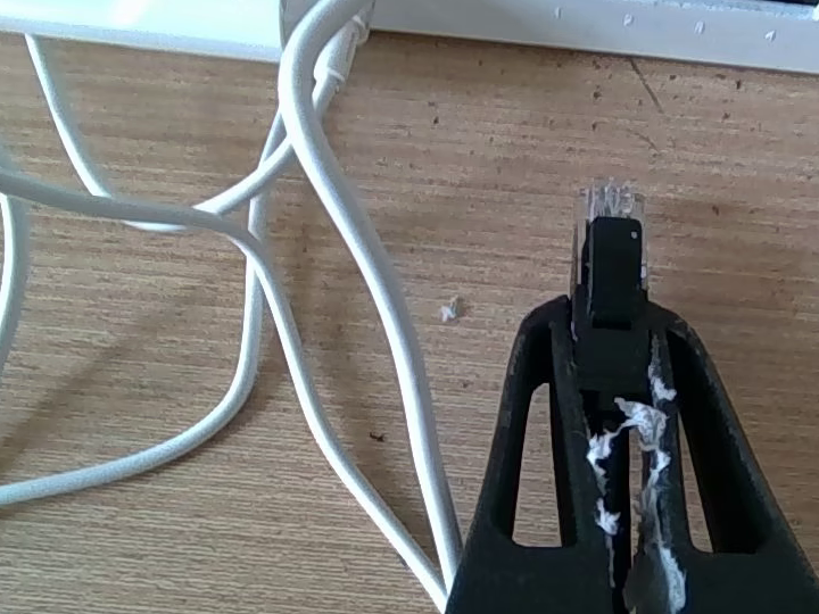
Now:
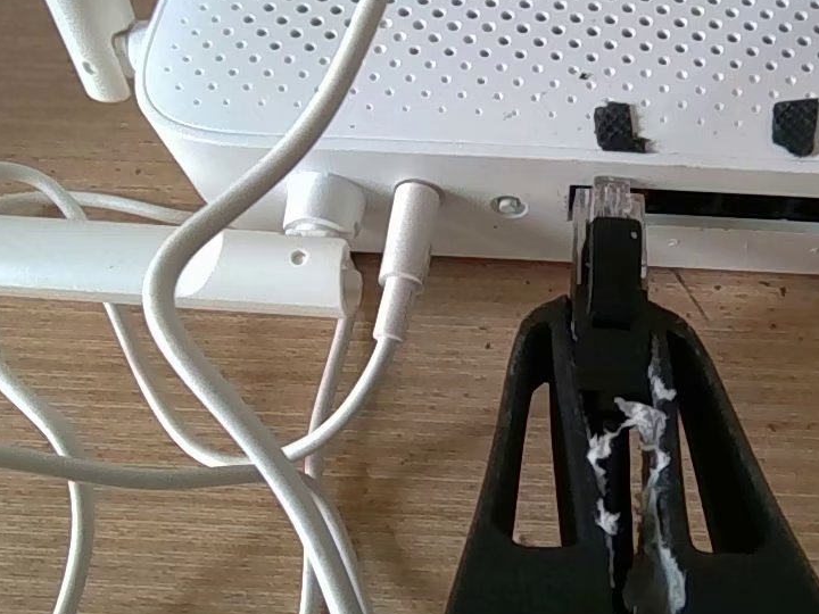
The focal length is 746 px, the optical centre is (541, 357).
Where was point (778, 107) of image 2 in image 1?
out of view
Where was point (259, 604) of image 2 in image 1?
[194, 350]
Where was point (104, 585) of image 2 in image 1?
[37, 327]
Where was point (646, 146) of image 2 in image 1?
out of view
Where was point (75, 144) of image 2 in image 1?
out of view
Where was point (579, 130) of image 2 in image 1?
out of view
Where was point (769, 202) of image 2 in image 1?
out of view
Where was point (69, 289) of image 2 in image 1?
out of view
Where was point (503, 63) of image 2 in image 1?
out of view
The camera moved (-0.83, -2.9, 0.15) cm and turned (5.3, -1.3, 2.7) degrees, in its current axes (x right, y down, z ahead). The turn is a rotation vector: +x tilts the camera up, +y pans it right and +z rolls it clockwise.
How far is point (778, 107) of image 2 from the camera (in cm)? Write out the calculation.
In image 1: out of view, so can't triangulate
Depth ≈ 12.2 cm
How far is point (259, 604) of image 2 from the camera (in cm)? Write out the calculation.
In image 1: (194, 350)
Lens distortion: small
With the camera's turn undone = (194, 350) rotated by (-5.3, 1.3, -2.7) degrees = (215, 435)
Disparity in y = 435 - 604 = -169 px
Pixels from centre = 435 - 357 = 78 px
Depth = (focal length × move down - pixels from centre × move ahead) / disparity = (746 × (-2.9) - 78 × 0.15) / (-169) = (-2163.4 - 11.7) / (-169) = -2175.1 / (-169) = 12.9 cm
